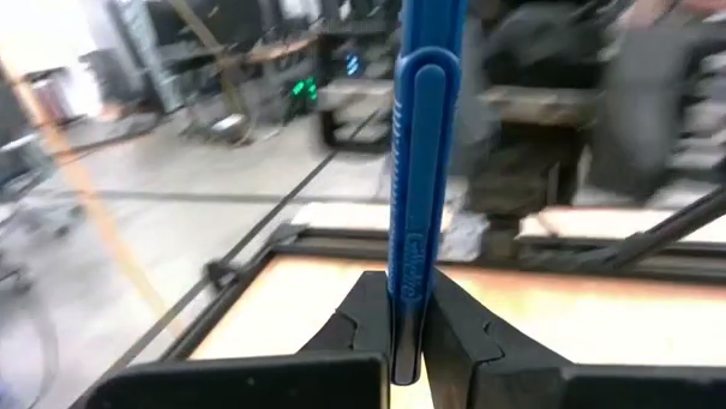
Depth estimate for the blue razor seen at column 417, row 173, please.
6.8 centimetres

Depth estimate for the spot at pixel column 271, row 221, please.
259.5 centimetres

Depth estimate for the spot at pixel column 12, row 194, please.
286.3 centimetres

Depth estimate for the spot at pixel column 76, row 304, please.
209.5 centimetres

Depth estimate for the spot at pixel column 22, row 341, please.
188.4 centimetres

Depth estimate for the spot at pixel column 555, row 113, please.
16.6 centimetres

